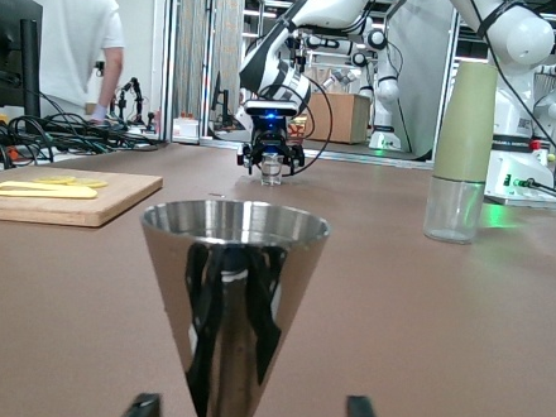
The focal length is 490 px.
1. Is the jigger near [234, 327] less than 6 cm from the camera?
No
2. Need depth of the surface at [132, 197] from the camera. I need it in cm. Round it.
Looks like 67 cm.
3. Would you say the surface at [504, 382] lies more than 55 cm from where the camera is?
No
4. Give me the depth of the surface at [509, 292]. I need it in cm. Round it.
Looks like 46 cm.
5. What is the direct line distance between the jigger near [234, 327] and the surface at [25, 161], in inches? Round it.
I'd say 43 in.
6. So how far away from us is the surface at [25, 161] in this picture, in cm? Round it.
Its depth is about 107 cm.
